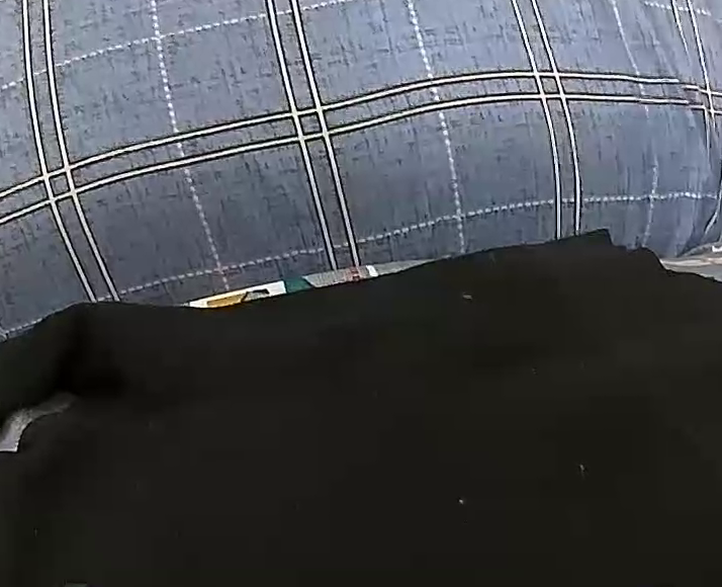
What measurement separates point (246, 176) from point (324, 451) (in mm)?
229

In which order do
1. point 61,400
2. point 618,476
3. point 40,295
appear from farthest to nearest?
point 40,295
point 61,400
point 618,476

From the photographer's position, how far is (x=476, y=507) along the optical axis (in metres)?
0.150

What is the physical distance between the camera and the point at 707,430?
161 millimetres

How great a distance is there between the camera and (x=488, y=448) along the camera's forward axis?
6.56 inches

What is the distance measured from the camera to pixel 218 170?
0.359 metres

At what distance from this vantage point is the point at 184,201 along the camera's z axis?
36.0 centimetres

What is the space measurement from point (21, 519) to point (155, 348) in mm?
80

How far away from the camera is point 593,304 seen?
228 mm

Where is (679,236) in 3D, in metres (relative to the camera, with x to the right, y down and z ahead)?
(0.232, -0.050, 0.417)

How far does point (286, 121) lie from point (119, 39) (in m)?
0.118

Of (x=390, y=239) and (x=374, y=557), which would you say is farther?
(x=390, y=239)

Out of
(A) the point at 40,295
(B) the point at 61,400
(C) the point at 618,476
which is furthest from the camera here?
(A) the point at 40,295

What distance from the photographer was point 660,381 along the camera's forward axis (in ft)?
0.597

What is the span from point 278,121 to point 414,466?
9.98 inches

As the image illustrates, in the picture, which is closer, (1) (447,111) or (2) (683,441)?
(2) (683,441)

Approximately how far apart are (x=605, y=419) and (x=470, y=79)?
263mm

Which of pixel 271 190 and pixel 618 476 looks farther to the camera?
pixel 271 190

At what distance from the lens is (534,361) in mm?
204

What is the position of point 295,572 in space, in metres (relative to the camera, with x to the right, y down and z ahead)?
(-0.016, 0.066, 0.138)

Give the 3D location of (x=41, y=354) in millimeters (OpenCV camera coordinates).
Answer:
(-131, 21, 233)

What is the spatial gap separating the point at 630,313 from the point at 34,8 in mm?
378

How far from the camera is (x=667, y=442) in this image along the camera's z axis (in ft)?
0.522
